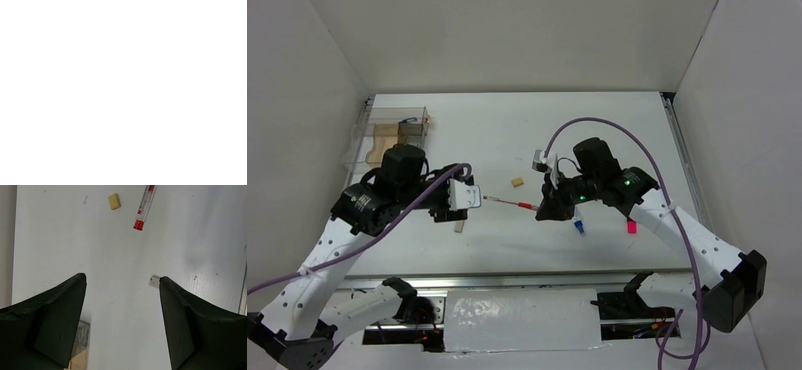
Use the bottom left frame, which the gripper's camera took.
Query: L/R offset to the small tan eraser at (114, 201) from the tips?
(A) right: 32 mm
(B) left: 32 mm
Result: B
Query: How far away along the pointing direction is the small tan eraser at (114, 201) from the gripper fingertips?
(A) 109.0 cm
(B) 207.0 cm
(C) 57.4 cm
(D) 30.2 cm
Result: D
